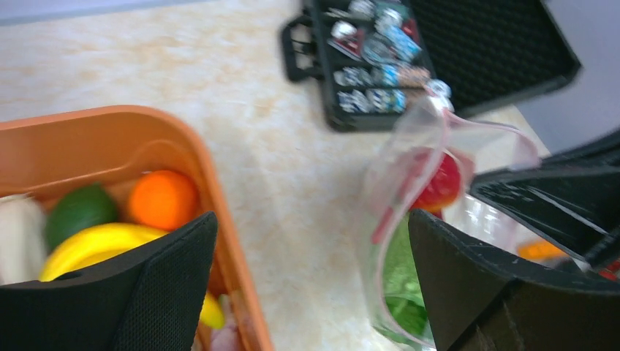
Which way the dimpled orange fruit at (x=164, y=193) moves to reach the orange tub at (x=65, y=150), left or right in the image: left.
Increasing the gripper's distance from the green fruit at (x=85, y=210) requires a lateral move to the right.
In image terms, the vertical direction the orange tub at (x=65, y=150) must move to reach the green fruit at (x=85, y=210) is down.
